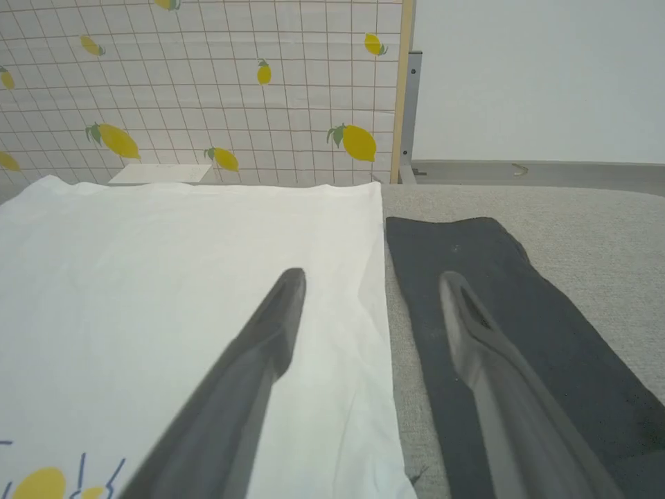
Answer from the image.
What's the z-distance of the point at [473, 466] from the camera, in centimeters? 14.3cm or so.
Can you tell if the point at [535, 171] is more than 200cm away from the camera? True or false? False
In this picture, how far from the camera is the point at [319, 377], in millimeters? About 180mm.
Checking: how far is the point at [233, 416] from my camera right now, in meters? 0.067m or so.
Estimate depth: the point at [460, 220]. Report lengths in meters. About 0.283m from the camera.
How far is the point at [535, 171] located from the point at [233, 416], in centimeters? 120.2cm
